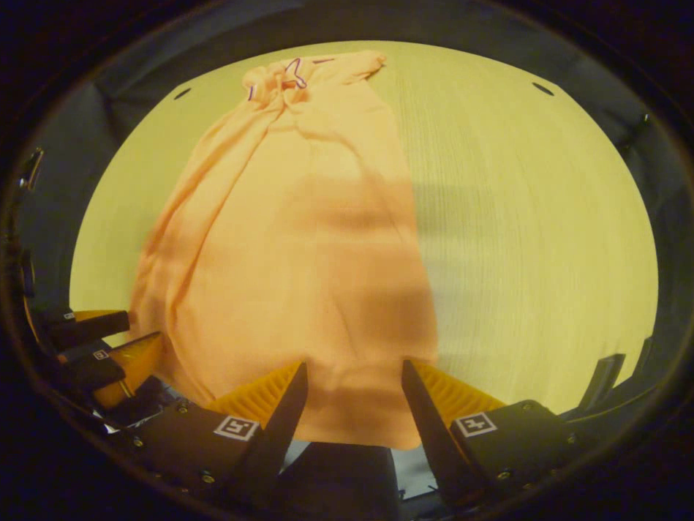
The distance from the camera to pixel x=461, y=332 is 14.0 cm.
The camera sees pixel x=455, y=277 at a depth of 15.0 cm.
The camera is separated from pixel x=357, y=404 by 14.1 cm.
The picture puts pixel x=512, y=132 at a depth of 18.0 cm.
